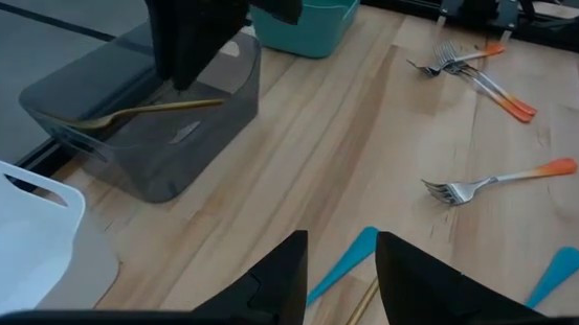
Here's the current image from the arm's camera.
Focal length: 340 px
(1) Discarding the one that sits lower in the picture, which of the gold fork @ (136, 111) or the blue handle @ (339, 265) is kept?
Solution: the gold fork
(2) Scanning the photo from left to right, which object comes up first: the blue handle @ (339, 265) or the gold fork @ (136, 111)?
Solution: the gold fork
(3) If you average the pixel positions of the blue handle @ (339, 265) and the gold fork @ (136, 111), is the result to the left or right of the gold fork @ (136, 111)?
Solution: right
